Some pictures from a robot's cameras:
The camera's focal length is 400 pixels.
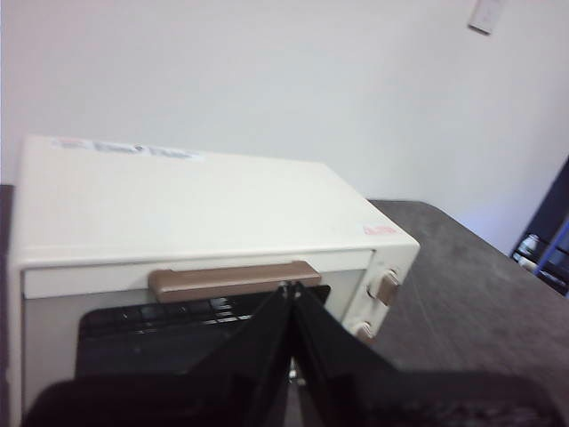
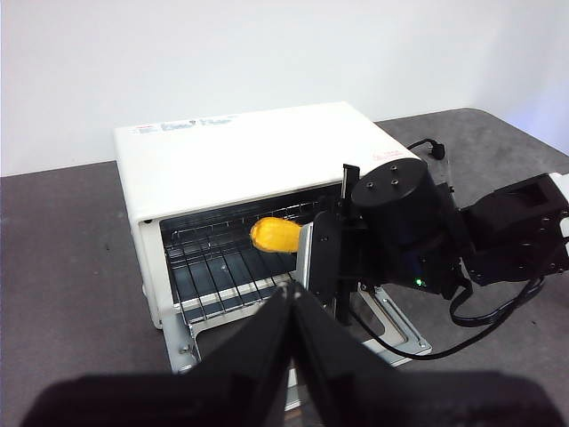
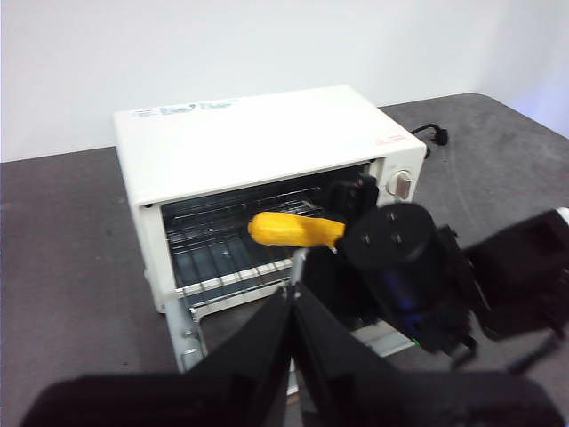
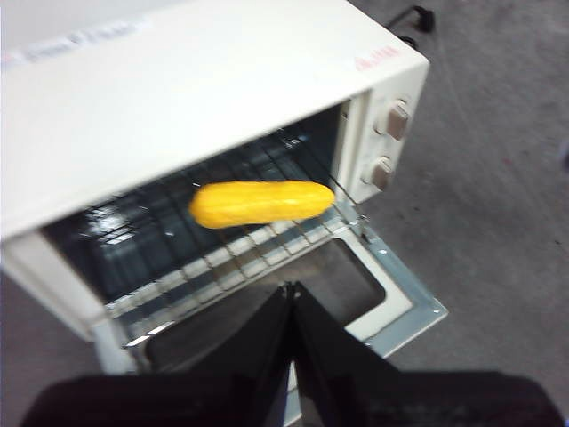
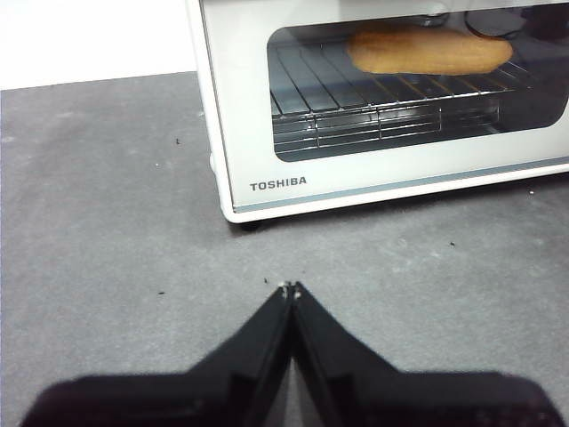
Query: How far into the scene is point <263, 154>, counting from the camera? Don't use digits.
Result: Twenty-seven centimetres.
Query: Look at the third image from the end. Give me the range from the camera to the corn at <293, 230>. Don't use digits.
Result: Forty-seven centimetres.
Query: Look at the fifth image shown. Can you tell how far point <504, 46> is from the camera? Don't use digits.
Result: Twenty-seven centimetres.
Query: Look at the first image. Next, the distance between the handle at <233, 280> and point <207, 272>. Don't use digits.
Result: Two centimetres.
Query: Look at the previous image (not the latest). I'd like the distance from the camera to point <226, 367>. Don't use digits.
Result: Eight centimetres.
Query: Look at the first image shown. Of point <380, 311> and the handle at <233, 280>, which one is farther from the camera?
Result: Point <380, 311>.
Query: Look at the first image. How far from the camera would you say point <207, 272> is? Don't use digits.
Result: Twenty-nine centimetres.
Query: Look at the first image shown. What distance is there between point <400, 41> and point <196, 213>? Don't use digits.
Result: Sixty-nine centimetres.
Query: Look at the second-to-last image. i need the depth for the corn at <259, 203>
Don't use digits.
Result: Thirty-six centimetres.
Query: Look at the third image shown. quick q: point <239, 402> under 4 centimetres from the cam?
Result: No.
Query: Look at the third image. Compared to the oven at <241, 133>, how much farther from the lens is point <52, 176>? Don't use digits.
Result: Twenty-five centimetres.
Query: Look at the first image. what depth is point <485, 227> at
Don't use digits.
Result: One hundred thirty-six centimetres.
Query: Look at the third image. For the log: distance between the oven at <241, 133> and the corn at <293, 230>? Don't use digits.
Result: Fourteen centimetres.
